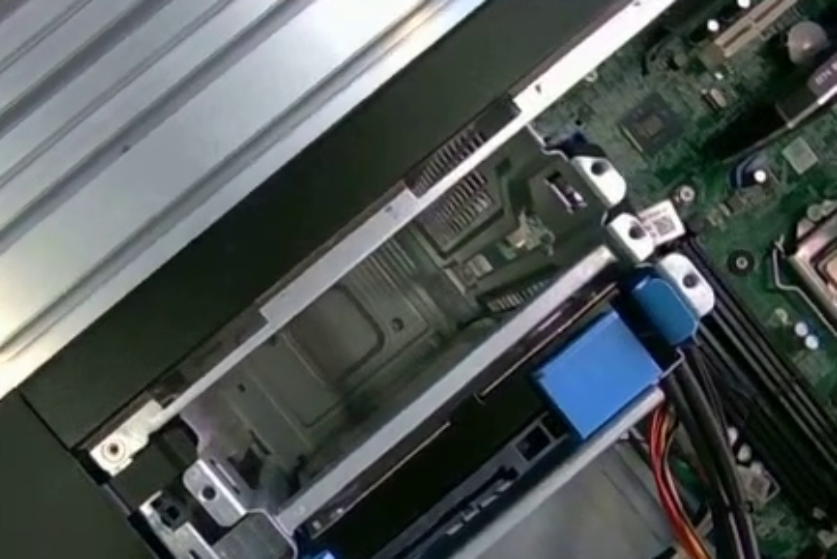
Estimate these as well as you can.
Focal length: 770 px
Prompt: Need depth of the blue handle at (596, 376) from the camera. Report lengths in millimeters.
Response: About 188 millimeters.

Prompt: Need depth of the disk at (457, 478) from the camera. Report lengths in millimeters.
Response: About 192 millimeters.

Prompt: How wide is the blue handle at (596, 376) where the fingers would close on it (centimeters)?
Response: roughly 2.6 centimeters

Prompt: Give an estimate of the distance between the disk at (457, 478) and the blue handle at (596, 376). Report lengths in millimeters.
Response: approx 43 millimeters

